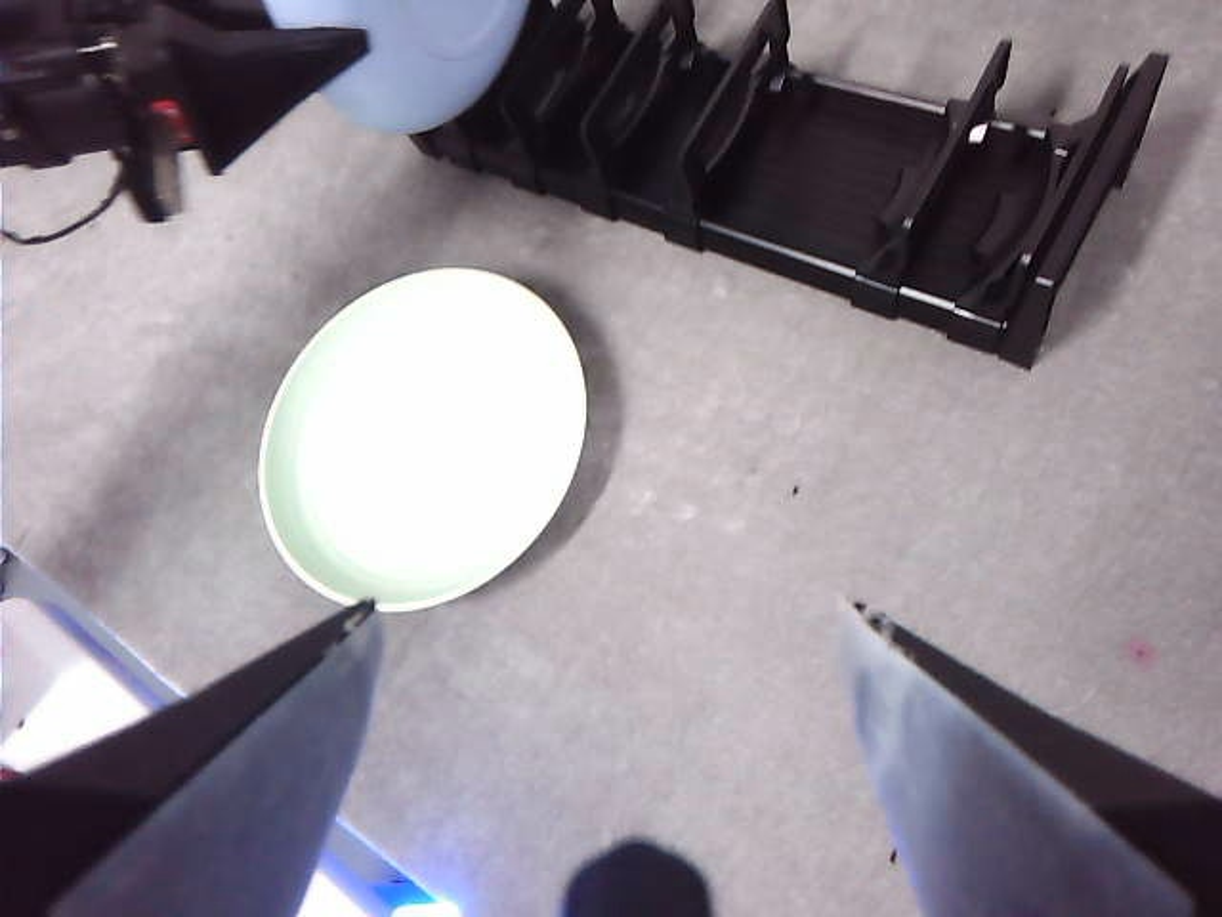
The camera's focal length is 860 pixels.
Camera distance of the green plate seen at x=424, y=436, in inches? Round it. Its depth is about 20in.
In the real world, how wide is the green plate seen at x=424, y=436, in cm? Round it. Around 20cm across.
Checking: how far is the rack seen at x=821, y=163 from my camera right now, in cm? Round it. It's roughly 47cm from the lens.
